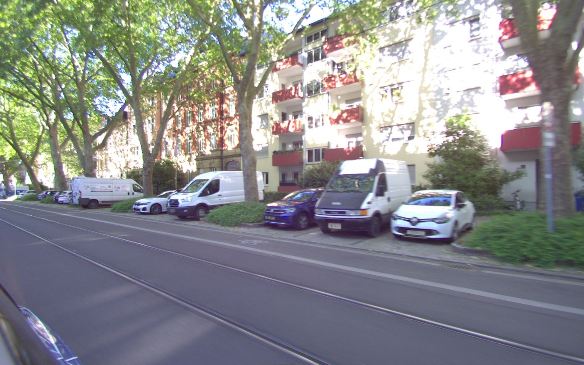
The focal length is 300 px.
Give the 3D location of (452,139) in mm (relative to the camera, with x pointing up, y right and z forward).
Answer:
(2189, 8812, 16199)

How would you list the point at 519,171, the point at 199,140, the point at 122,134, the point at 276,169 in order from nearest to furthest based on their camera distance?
the point at 519,171, the point at 276,169, the point at 199,140, the point at 122,134

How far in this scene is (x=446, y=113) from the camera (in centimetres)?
1871

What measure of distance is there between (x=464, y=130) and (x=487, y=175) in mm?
2632

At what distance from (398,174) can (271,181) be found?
699 inches

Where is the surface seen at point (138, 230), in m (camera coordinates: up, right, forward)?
(-1.78, -5.58, 11.39)

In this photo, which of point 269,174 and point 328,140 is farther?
point 269,174

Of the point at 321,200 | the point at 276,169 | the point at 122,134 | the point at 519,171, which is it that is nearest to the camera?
the point at 321,200

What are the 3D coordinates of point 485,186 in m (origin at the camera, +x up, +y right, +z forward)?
(-0.26, 9.85, 15.10)

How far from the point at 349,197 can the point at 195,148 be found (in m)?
30.1

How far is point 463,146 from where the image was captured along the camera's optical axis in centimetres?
1803

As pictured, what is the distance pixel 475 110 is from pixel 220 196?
1534 cm

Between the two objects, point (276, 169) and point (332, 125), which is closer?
point (332, 125)

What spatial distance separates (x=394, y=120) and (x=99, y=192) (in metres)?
23.3

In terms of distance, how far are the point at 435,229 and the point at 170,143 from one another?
127ft

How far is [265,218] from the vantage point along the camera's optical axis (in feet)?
38.0

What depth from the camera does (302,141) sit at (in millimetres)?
27748

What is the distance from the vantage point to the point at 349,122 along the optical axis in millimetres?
22343

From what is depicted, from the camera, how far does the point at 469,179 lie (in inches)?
599

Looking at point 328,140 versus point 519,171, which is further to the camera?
point 328,140

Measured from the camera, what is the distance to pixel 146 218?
1678 cm

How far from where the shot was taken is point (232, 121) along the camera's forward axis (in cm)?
3230

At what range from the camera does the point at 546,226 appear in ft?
22.2
